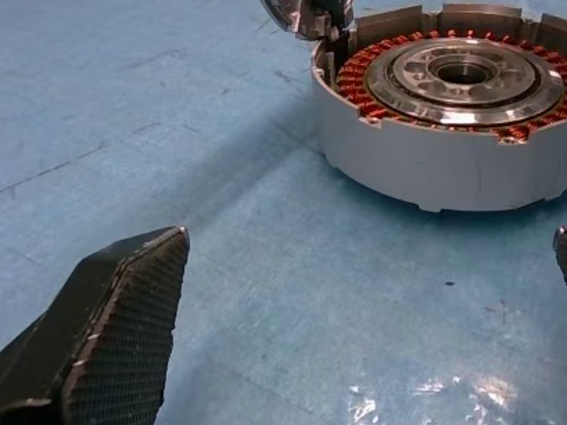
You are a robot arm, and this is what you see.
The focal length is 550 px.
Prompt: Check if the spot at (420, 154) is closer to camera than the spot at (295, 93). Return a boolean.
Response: true

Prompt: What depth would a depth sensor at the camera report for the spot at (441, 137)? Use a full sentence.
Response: The spot at (441, 137) appears at a camera distance of 5.0 inches.

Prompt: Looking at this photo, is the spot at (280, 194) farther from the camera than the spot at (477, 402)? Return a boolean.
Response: true

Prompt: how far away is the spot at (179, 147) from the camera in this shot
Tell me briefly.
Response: The depth at the spot at (179, 147) is 7.4 inches.

